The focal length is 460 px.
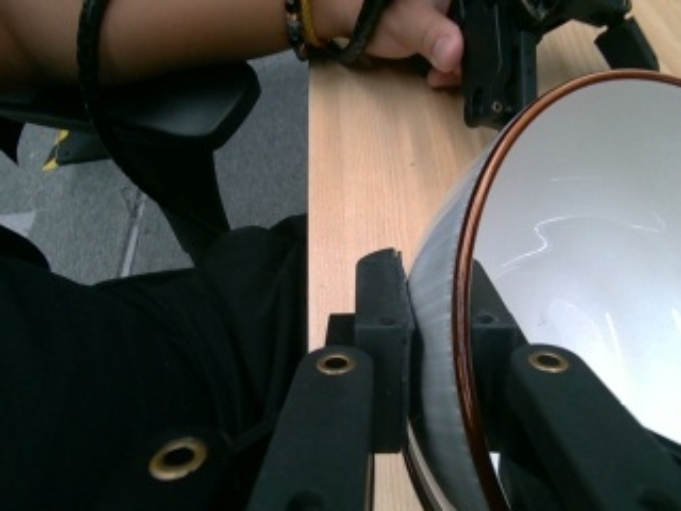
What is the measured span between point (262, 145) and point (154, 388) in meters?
1.11

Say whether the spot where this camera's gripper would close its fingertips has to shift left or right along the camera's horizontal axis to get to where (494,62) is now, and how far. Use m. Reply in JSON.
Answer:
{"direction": "right", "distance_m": 0.057}

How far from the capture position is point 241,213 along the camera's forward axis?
1.19 m

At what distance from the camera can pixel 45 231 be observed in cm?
123.7

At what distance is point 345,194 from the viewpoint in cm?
28.2

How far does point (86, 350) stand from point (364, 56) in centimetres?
27.1

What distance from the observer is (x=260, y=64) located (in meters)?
1.50

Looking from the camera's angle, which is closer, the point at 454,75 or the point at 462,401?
the point at 462,401

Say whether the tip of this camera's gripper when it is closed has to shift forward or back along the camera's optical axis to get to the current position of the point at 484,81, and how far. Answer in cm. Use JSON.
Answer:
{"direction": "forward", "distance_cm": 11.3}

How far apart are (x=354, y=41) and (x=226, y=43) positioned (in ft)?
0.31

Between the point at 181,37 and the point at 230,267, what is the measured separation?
0.16m

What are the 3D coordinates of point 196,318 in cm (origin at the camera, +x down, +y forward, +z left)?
(4.1, 31.2, 9.3)

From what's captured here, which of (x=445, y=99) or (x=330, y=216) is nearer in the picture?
(x=330, y=216)

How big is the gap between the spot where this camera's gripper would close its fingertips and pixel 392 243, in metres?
0.15

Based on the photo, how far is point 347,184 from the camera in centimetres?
28.6

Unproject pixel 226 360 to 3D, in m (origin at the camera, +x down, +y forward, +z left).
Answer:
(0.065, 0.290, 0.069)

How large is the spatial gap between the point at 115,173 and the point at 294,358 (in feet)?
3.95

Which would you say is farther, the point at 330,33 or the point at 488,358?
the point at 330,33

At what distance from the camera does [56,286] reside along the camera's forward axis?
0.916ft

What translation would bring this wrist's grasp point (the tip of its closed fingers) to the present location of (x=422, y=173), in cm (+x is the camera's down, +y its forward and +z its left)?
(-5.7, 16.8, -3.2)

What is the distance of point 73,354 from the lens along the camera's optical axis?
0.24m

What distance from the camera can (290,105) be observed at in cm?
137.1

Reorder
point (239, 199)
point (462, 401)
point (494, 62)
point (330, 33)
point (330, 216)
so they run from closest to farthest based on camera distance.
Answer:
1. point (462, 401)
2. point (494, 62)
3. point (330, 216)
4. point (330, 33)
5. point (239, 199)

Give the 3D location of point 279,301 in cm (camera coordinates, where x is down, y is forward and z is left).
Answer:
(3.0, 31.0, 3.9)

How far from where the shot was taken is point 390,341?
3.01 inches

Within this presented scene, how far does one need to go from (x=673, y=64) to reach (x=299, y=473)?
361 mm

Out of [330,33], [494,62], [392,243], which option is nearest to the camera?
[494,62]
